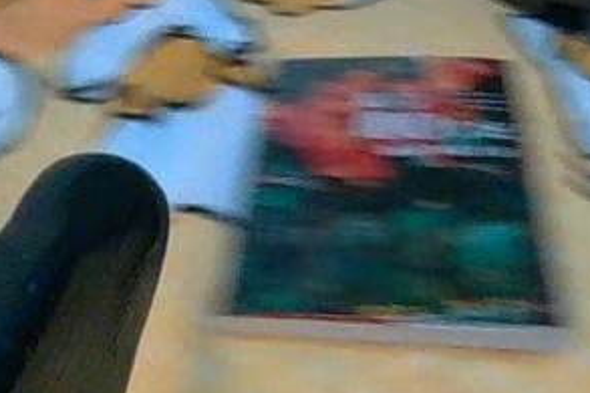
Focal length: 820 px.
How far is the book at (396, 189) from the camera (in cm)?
38.9
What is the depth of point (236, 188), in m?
0.39
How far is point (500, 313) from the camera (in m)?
0.33
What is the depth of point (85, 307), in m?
0.08
